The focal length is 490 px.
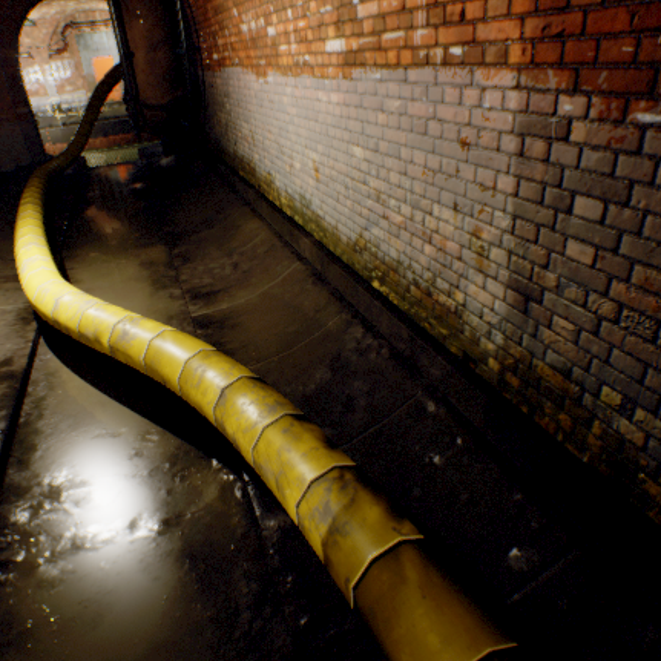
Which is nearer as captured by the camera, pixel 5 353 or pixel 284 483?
pixel 284 483

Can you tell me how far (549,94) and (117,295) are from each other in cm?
534

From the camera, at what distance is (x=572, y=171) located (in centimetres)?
209

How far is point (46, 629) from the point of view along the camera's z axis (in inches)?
97.0

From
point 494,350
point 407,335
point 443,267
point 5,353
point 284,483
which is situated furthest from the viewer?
point 5,353

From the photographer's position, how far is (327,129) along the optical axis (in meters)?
4.27

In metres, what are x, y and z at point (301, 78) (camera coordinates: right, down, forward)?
(-0.29, -2.35, 4.53)

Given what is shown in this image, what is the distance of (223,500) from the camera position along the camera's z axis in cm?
318

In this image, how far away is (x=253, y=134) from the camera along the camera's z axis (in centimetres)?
670

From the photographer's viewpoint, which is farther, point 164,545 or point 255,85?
point 255,85

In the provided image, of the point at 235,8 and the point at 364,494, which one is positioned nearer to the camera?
the point at 364,494

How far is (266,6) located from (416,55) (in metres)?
2.85

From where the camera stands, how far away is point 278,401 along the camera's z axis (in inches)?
115

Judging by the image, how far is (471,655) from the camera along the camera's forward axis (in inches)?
67.6

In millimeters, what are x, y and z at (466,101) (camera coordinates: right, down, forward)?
(669, -1153, 2545)

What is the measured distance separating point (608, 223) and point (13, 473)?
3.97 metres

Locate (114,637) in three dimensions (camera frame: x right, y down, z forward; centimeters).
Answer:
(-112, 157, 244)

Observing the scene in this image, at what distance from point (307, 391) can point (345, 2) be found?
9.13 feet

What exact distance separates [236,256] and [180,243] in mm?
1415

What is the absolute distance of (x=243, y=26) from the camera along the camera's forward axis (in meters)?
5.77

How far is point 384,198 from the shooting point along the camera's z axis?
3633mm

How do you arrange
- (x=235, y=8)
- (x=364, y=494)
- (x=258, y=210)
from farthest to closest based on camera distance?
(x=258, y=210), (x=235, y=8), (x=364, y=494)

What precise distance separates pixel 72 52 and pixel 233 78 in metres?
21.9
